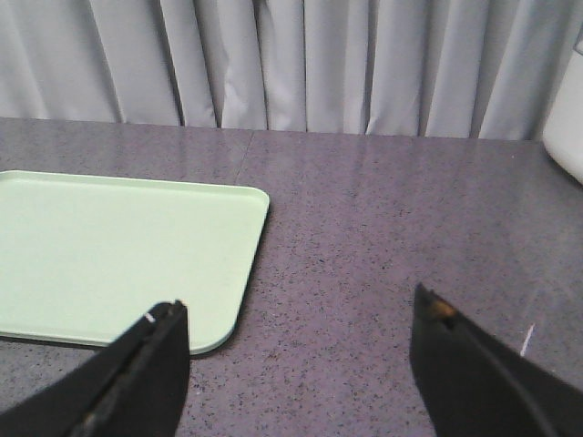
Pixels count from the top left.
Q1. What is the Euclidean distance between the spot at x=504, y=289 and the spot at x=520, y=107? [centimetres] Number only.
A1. 39.4

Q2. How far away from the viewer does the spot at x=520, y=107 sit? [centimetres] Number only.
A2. 71.3

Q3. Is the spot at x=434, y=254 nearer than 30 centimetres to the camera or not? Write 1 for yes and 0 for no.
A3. 0

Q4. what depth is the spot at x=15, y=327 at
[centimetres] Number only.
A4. 38.7

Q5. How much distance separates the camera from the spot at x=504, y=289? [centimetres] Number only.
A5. 44.0

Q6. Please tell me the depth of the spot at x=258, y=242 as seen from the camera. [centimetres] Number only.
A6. 48.2

